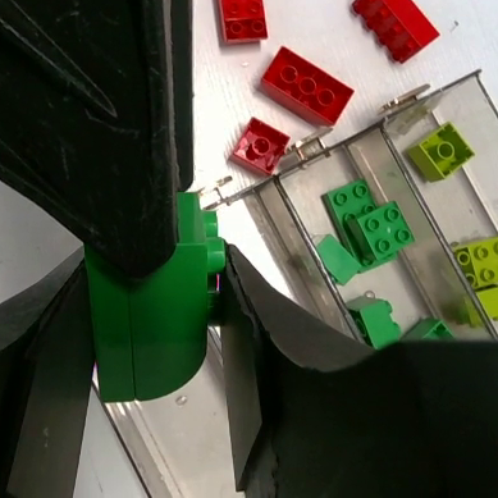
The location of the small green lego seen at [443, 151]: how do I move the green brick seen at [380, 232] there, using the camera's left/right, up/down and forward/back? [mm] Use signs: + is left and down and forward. -62, -59, 36
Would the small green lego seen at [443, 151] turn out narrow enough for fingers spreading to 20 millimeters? no
